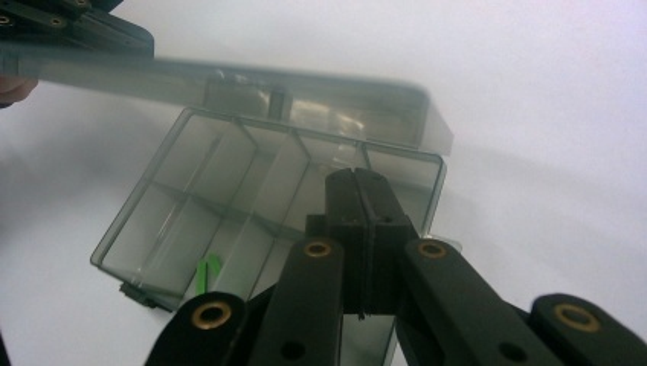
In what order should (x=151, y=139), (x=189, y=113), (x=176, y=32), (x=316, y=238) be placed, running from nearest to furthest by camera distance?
1. (x=316, y=238)
2. (x=189, y=113)
3. (x=151, y=139)
4. (x=176, y=32)

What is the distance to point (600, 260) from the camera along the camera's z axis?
178mm

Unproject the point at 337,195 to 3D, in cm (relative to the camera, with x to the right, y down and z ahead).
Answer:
(0.4, 0.4, 9.6)

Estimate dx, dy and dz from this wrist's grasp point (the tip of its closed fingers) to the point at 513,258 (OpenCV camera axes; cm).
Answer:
(10.0, 3.7, 7.6)

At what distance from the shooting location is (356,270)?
3.16 inches

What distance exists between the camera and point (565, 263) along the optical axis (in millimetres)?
181

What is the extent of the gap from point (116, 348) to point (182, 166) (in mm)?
133

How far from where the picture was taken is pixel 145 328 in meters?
0.229

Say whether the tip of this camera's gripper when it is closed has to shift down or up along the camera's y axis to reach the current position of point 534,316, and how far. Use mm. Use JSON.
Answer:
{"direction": "down", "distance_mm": 17}

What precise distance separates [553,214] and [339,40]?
0.222 m

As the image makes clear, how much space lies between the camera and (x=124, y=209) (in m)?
0.228

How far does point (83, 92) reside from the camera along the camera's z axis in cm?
37.7

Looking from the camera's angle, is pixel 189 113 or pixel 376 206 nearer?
pixel 376 206

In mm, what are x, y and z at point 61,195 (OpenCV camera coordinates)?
(-246, 13, 310)

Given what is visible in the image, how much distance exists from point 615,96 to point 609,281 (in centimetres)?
12.3

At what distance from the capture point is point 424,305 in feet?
0.204

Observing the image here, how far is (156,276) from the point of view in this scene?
22.2cm

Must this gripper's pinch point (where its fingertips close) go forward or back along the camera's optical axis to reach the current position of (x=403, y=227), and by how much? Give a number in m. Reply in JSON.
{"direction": "back", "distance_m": 0.033}

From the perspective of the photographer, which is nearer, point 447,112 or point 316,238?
point 316,238

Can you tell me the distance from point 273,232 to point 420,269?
0.522 ft

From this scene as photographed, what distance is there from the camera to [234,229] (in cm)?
24.4

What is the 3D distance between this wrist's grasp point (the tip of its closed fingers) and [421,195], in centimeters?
11.7

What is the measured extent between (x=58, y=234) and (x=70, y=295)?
6.4 cm

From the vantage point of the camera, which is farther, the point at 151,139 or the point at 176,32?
the point at 176,32

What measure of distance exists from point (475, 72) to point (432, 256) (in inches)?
8.88

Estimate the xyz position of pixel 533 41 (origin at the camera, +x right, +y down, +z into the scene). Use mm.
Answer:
(160, -107, 249)

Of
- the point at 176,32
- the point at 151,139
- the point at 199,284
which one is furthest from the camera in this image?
the point at 176,32
